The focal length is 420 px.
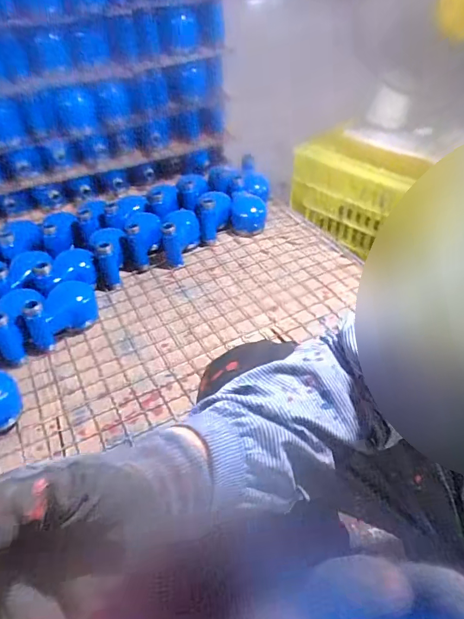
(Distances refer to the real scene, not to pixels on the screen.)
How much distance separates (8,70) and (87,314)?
1.592 ft

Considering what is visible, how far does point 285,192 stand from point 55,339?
3.791 feet

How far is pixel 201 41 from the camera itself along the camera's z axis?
1026 mm

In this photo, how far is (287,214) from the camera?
101.2cm

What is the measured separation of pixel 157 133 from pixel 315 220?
45.6 cm

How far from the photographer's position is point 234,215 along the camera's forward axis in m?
0.958

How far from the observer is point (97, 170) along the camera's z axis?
1037 millimetres

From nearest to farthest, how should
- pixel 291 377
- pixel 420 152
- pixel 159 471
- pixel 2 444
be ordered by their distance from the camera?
pixel 159 471, pixel 291 377, pixel 2 444, pixel 420 152

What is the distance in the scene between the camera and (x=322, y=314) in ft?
2.551

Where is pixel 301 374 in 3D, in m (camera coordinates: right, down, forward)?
(0.053, 0.049, 0.317)

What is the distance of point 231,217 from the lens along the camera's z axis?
95.7 cm

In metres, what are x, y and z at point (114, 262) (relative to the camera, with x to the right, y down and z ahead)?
(-0.245, -0.097, 0.892)

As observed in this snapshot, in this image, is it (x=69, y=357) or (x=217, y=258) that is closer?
(x=69, y=357)

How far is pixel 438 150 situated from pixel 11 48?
0.881m

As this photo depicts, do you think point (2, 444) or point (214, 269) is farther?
point (214, 269)

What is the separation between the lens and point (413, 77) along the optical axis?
0.963 m

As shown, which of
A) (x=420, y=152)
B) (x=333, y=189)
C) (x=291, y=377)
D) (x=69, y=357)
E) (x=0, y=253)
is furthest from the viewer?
(x=333, y=189)

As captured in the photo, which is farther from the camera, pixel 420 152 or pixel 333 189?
pixel 333 189

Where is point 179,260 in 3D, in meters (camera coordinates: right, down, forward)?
(-0.114, -0.107, 0.938)

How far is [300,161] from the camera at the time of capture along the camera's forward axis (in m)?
1.017

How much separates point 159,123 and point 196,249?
0.330m

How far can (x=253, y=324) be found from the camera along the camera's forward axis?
2.555ft

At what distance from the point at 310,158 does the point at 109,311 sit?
1.949ft
